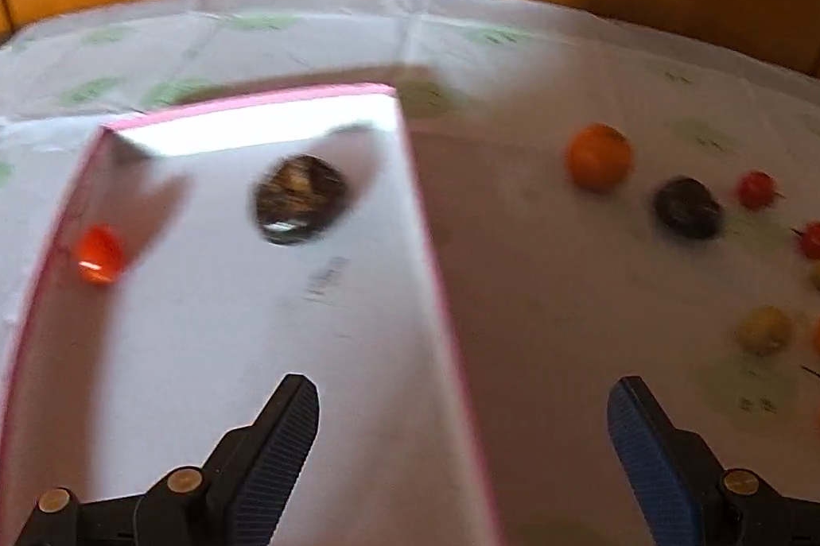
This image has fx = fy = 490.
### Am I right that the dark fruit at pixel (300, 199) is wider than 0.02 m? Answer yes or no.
yes

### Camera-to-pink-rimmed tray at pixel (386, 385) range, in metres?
0.186

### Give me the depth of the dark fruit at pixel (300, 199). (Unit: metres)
0.211

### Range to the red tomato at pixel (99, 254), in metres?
0.185

